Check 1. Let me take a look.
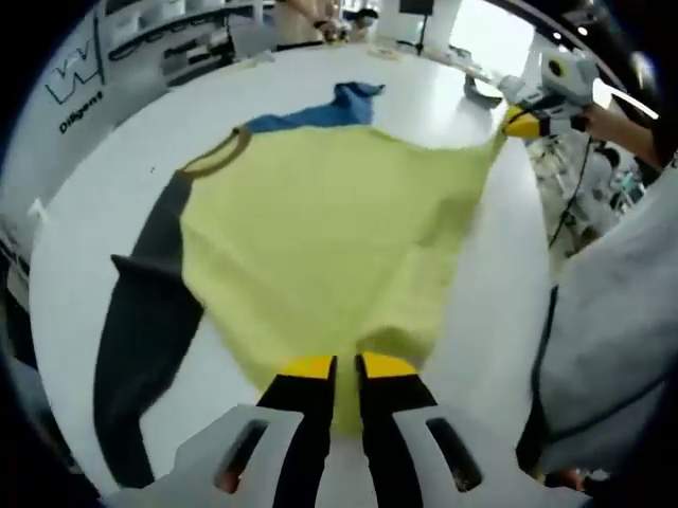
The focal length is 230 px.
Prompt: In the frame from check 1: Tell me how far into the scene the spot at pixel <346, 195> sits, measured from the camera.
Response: Close to 24.2 centimeters.

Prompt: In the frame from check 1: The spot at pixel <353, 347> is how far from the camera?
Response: The depth is 15.6 centimeters.

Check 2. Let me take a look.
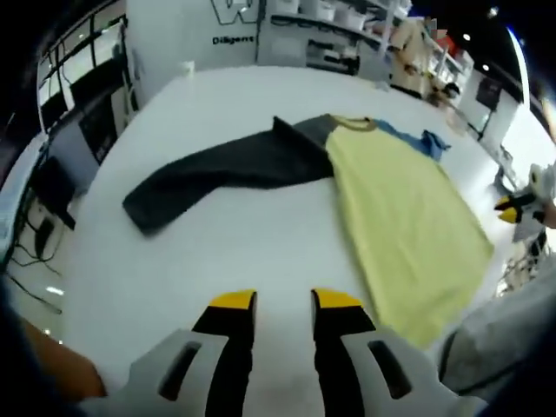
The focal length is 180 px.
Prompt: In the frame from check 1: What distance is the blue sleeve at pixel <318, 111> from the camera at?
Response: 34.9 centimeters from the camera.

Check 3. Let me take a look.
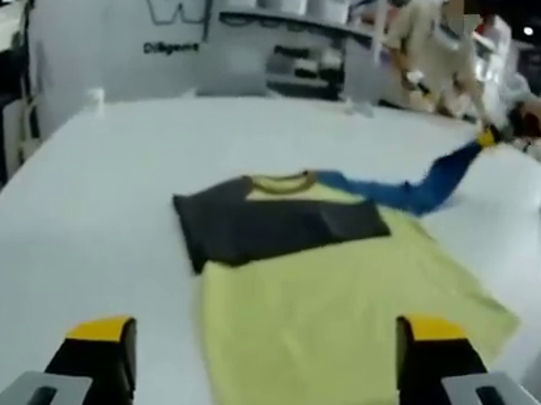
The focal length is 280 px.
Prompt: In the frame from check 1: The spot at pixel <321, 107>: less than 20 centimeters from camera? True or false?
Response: false

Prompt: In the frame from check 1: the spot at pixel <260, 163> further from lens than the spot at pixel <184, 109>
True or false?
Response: false

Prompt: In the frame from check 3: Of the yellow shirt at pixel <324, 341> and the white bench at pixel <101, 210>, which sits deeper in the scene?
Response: Farther: the white bench

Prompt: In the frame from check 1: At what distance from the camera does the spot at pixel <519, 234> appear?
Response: It's about 25.1 centimeters away.

